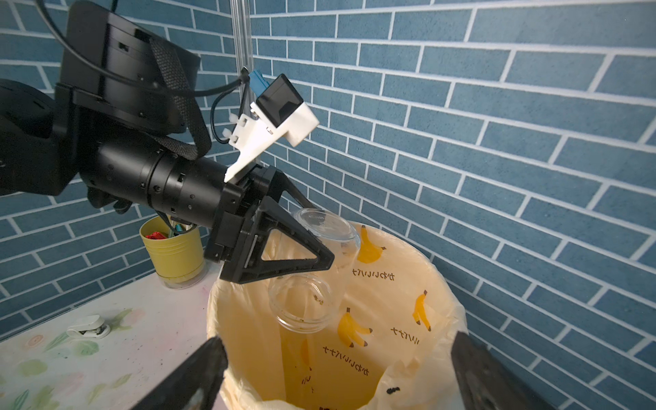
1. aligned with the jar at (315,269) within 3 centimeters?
no
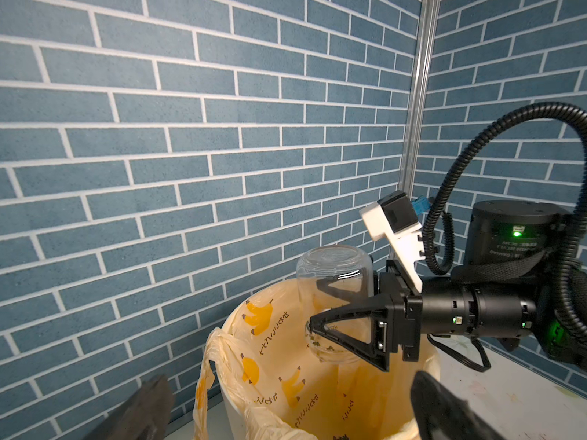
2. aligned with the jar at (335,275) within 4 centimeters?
no
